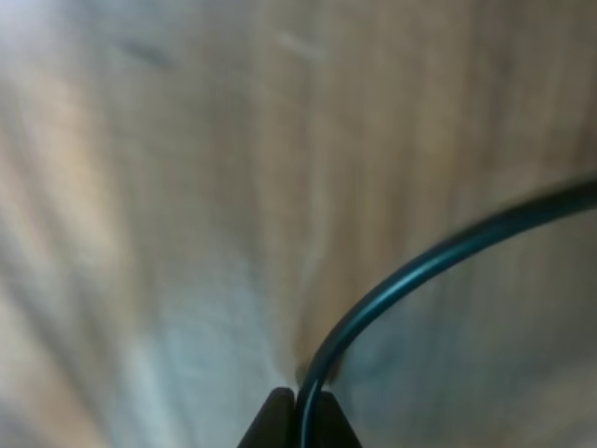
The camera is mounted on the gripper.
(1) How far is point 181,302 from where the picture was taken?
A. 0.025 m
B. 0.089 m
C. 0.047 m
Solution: B
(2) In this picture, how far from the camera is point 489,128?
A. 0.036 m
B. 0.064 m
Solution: B
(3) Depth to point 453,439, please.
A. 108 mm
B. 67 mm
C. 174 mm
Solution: A
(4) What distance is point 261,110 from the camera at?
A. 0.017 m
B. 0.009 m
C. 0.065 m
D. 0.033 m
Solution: C
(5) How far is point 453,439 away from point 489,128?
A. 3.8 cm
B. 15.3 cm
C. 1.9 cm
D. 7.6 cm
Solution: D
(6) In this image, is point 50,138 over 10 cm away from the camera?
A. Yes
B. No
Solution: B
